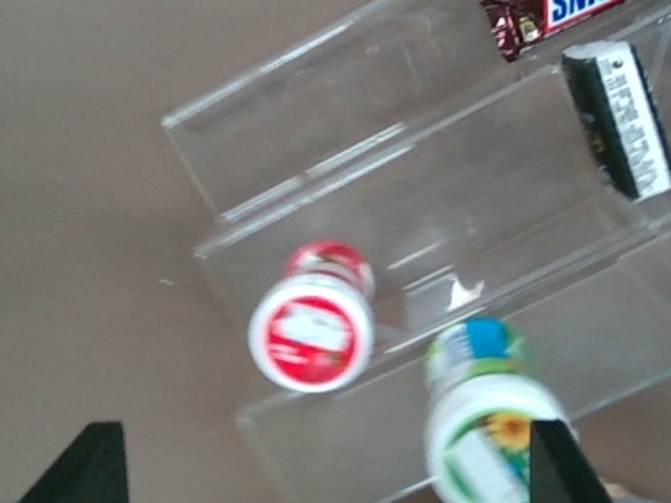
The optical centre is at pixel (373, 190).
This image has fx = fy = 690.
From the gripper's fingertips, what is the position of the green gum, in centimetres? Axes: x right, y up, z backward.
5.0, -3.8, -10.5
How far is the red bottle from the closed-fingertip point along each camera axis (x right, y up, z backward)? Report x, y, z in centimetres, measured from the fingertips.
-1.9, -1.0, -16.5
